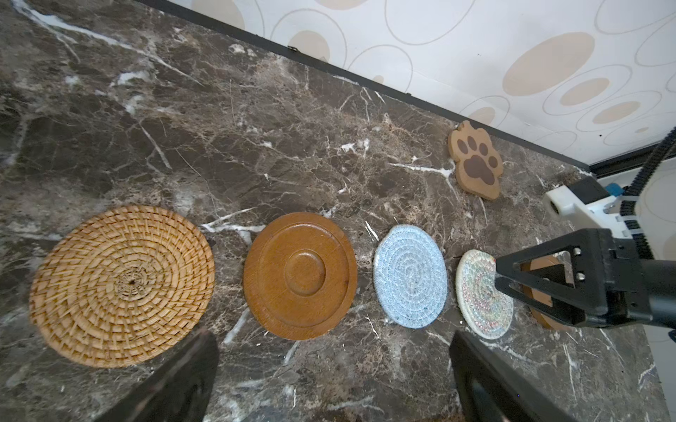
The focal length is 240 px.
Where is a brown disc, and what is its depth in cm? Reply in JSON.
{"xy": [301, 262], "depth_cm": 22.7}
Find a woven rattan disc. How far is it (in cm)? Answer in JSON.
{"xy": [120, 293], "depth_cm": 17.1}
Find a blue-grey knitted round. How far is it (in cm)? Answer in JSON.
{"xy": [409, 267], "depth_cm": 27.8}
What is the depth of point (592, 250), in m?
0.205
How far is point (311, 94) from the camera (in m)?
0.289
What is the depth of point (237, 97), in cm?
24.9
